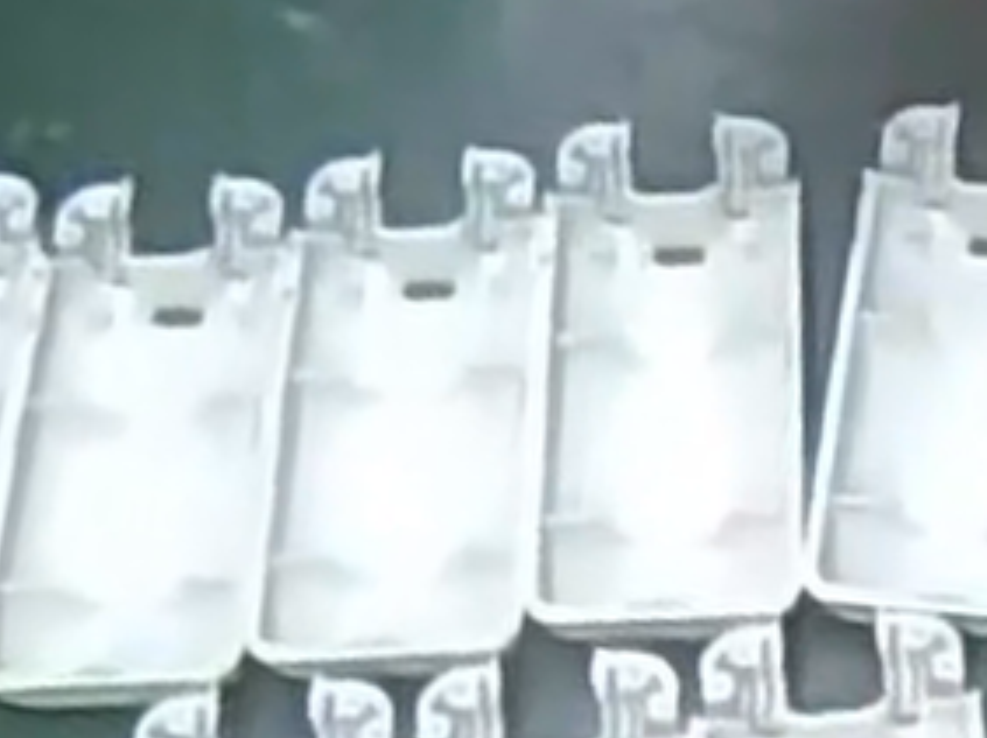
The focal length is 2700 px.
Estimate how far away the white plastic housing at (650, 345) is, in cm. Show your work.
Endpoints: (719, 117), (689, 635)
Physical size ≈ 8.9 cm
Size in pixels = √((719 − 689)² + (635 − 117)²) = 519 px
Depth = focal length × physical size / size in pixels = 2700 × 8.9 / 519 = 46.3 cm
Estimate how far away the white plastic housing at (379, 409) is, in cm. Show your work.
Endpoints: (467, 150), (412, 674)
Physical size ≈ 9.0 cm
Size in pixels = √((467 − 412)² + (674 − 150)²) = 527 px
Depth = focal length × physical size / size in pixels = 2700 × 9.0 / 527 = 46.1 cm
